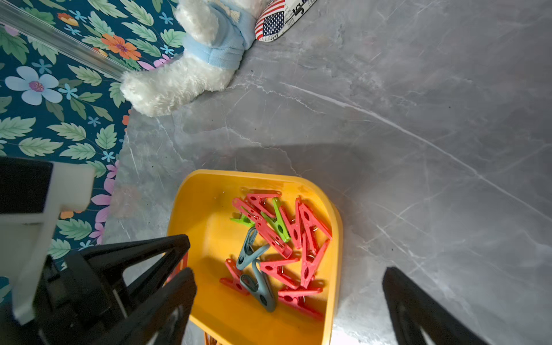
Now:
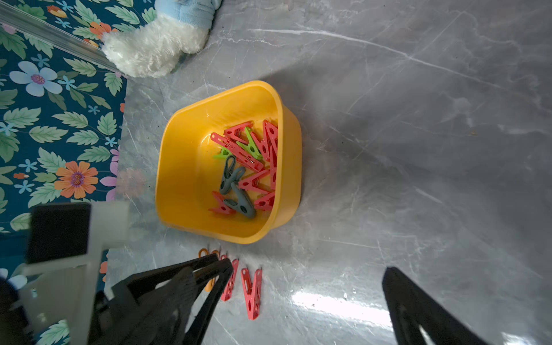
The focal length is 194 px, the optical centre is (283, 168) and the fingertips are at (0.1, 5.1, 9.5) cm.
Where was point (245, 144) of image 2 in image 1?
[272, 219]
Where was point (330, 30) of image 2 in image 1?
[382, 113]
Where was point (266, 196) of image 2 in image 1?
[294, 292]
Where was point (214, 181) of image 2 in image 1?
[229, 246]
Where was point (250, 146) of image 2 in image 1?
[278, 224]
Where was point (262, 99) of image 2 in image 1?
[302, 184]
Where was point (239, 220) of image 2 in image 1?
[256, 307]
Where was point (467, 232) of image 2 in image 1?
out of view
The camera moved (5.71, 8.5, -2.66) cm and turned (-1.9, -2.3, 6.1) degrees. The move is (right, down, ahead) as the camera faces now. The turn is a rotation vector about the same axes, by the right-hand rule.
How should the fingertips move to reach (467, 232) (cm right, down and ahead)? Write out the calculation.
Match in image 1: out of view, so can't triangulate
Depth ~ 15.4 cm
Right of the camera ~ 14.6 cm
Down from the camera ~ 4.8 cm
Offset = (right, down, depth) - fingertips = (14.6, 4.8, 15.4) - (0.1, 5.1, 9.5) = (14.5, -0.3, 5.9) cm
If I closed now, would that point be between the fingertips? no
